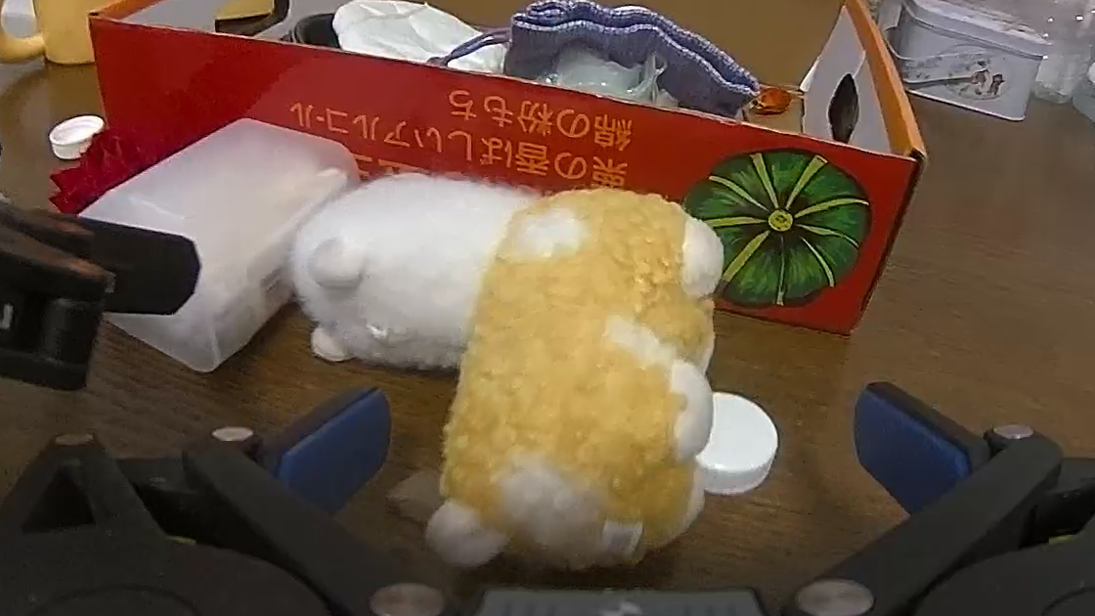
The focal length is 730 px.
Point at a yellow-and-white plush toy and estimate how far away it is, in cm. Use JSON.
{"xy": [580, 419], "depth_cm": 13.3}
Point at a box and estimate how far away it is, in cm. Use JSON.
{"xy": [809, 195], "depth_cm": 21.5}
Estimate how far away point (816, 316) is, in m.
0.239
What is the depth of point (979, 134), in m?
0.438
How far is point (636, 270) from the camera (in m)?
0.167
